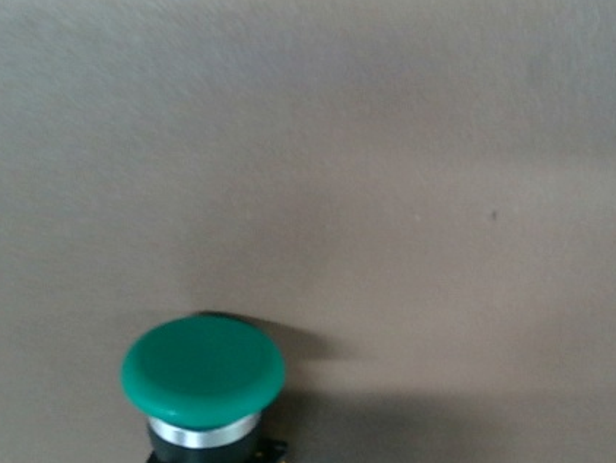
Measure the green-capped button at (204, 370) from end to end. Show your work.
Physical size ≈ 3.7 cm
Edge pixels: (126, 393), (278, 350)
Size in the image = √((278 − 126)² + (393 − 350)²) = 158 px
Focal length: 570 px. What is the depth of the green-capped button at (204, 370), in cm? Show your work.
Distance from the camera = focal length × physical size / size in the image = 570 × 3.7 / 158 = 13.3 cm
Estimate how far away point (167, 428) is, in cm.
13.3
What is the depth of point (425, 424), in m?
0.161
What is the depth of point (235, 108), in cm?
12.5
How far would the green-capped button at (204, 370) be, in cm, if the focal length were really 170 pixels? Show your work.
Distance from the camera = focal length × physical size / size in the image = 170 × 3.7 / 158 = 4.0 cm
